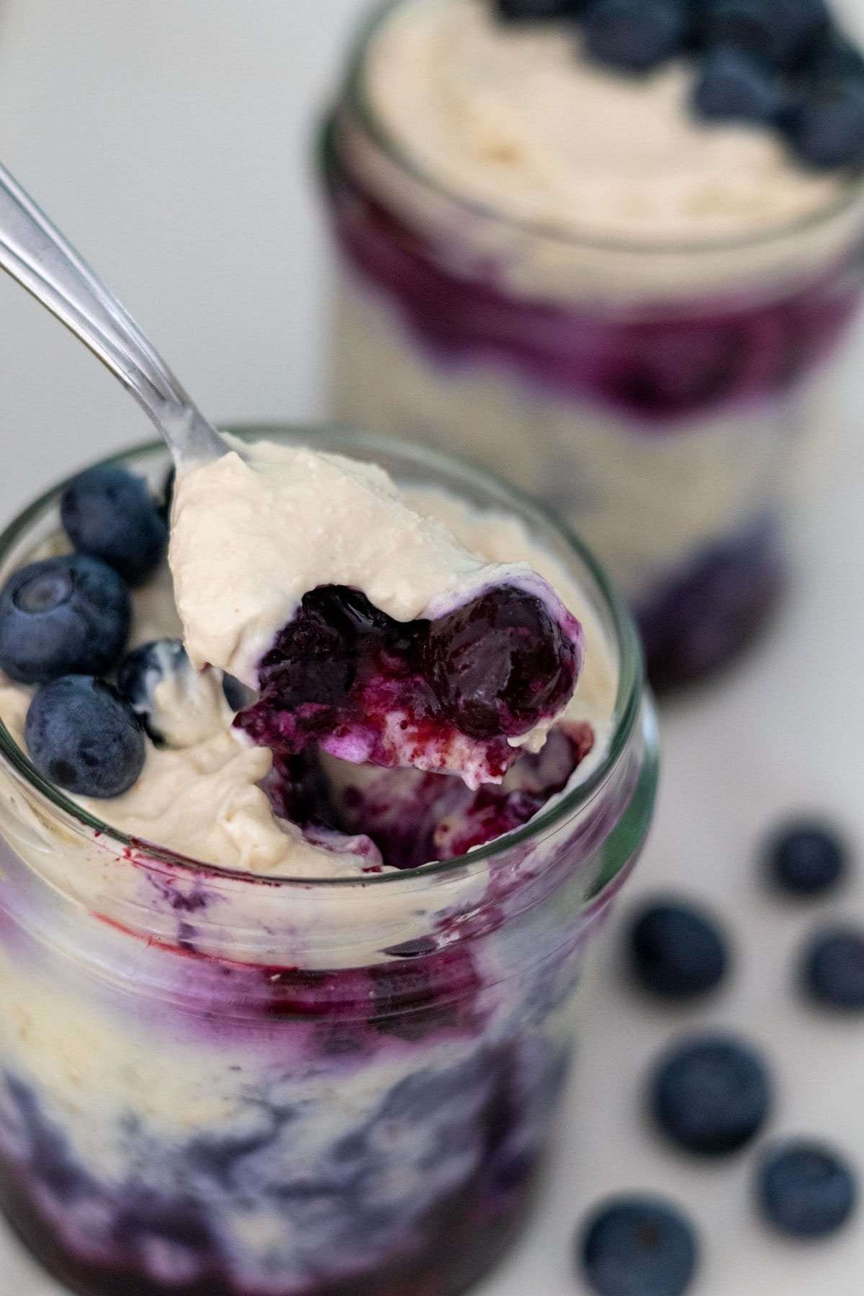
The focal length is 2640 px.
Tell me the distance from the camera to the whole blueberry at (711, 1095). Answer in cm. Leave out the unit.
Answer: 32.8
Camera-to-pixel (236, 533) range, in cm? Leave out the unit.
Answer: 25.9
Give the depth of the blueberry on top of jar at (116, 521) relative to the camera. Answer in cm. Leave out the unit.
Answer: 27.9
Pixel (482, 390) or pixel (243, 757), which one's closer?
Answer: pixel (243, 757)
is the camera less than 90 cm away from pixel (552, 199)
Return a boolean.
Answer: True
